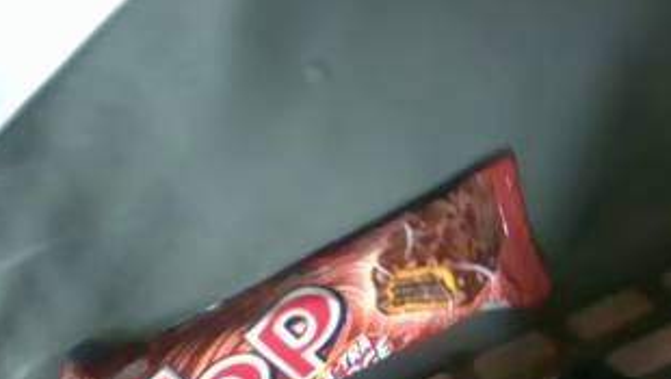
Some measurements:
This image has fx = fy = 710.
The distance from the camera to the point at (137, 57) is 9.3 in.
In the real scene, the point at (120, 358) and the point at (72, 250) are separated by 1.7 in, point to point.
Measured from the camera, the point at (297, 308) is 9.7 in away.
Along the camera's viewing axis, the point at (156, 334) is 10.1 in out.
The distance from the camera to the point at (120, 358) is 9.9 in.
